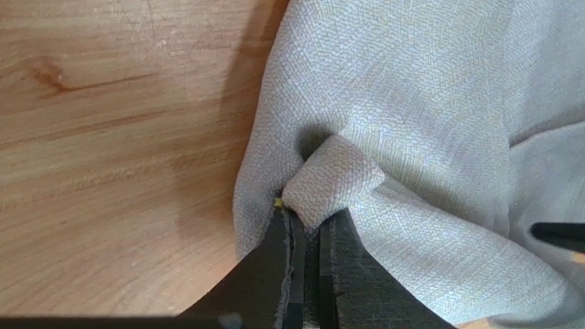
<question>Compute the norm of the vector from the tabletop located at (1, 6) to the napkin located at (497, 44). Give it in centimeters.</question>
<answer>Straight line: 14.8 cm.</answer>
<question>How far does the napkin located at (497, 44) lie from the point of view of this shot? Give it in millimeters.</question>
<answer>The depth is 187 mm.</answer>
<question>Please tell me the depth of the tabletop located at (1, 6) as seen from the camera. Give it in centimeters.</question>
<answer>Around 10.8 cm.</answer>
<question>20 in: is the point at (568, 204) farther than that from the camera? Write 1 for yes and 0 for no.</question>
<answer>0</answer>
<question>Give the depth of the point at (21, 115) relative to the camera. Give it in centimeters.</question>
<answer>I'd say 11.9 cm.</answer>
